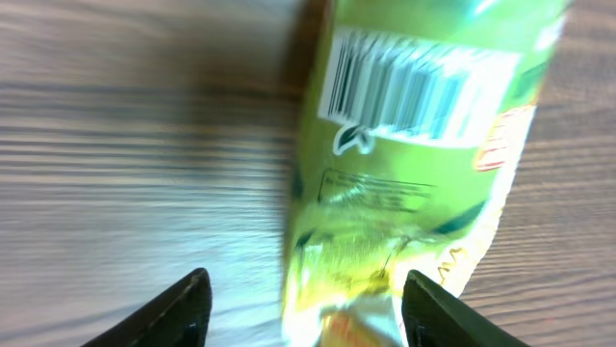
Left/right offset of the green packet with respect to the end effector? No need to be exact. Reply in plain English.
Estimate: 3 cm to the right.

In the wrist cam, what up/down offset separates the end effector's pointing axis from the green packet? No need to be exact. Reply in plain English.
Go 5 cm up.

